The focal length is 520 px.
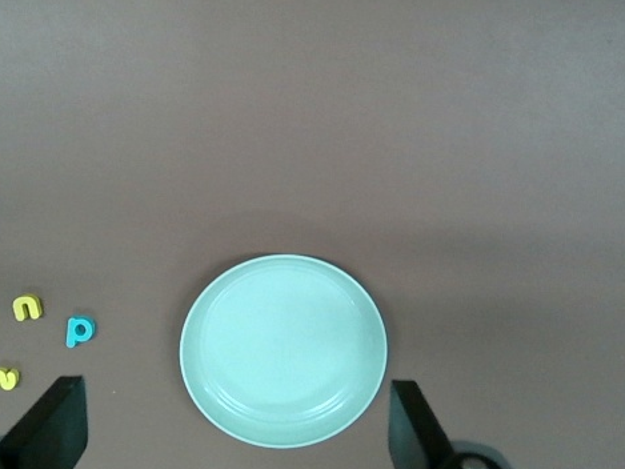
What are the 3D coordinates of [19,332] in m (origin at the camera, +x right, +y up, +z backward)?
(-0.291, -0.098, -0.496)

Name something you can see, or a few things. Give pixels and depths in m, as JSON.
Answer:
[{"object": "green plate", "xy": [283, 351], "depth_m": 0.521}]

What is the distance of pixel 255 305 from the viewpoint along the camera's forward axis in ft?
1.67

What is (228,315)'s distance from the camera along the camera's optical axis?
1.663 feet

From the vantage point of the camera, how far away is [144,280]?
0.49 meters

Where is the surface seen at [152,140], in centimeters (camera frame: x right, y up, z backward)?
(-14.8, 8.7, -46.5)

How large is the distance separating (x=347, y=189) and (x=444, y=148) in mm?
99

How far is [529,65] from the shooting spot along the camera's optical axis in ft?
1.58

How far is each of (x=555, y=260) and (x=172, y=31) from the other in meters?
0.43

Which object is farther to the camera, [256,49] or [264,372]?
[264,372]

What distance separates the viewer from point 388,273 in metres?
0.52

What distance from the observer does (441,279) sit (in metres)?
0.52

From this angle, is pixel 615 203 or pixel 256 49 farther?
pixel 615 203

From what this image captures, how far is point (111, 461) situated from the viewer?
1.760 ft

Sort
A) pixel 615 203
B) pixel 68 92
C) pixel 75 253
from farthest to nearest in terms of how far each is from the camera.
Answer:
pixel 615 203
pixel 75 253
pixel 68 92

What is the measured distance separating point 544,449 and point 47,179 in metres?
0.58

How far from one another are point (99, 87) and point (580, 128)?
451mm

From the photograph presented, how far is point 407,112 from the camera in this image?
0.48 m
